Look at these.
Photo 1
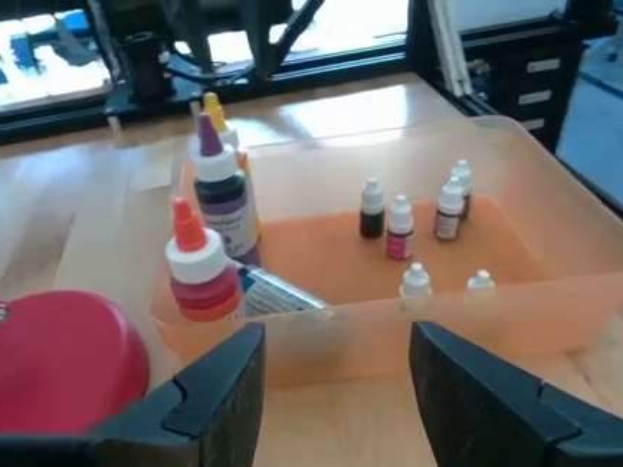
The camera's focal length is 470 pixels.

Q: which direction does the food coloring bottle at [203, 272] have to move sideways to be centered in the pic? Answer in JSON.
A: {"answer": "right"}
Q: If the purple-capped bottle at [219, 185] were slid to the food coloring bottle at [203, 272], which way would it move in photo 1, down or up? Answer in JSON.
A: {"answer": "down"}
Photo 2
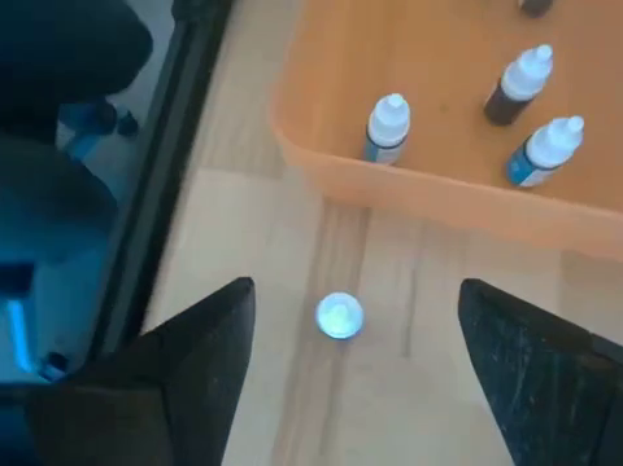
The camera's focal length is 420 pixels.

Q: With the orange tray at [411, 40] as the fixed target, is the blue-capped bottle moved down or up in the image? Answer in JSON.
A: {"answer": "up"}
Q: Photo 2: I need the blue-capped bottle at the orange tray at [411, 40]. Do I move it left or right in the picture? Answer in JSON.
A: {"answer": "left"}
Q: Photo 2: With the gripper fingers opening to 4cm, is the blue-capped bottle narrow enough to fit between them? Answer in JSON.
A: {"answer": true}
